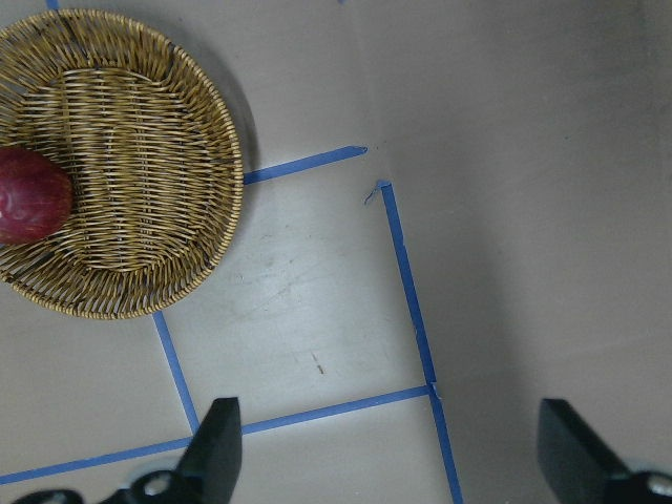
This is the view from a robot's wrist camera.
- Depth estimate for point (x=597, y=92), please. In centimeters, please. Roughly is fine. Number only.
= 41
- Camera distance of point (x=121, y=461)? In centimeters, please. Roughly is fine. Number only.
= 49
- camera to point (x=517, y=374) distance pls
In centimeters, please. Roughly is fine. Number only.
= 46
